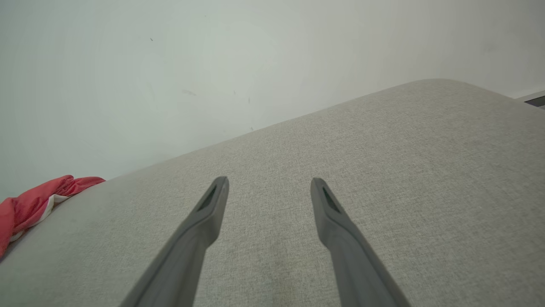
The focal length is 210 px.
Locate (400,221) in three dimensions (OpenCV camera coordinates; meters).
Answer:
(0.109, 0.059, 0.173)

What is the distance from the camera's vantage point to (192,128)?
0.71 metres

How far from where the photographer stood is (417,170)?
0.686 ft

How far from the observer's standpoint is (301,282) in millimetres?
160

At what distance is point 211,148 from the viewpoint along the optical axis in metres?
0.42

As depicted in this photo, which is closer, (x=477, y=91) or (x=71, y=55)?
(x=477, y=91)

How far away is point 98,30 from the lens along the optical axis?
545mm

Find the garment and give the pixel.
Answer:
[34, 205]

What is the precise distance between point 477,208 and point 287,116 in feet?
1.86

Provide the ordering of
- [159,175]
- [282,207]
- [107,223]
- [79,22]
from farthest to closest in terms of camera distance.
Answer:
[79,22]
[159,175]
[107,223]
[282,207]

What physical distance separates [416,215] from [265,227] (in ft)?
0.44

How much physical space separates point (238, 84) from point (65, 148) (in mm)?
707

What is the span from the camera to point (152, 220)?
10.73 inches

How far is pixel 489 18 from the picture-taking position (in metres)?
0.54

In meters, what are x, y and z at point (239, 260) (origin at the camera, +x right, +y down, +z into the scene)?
(-0.029, 0.098, 0.188)

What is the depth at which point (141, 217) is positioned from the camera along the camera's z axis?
28.5 centimetres

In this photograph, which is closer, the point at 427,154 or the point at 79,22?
the point at 427,154

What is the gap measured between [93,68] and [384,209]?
2.646 feet
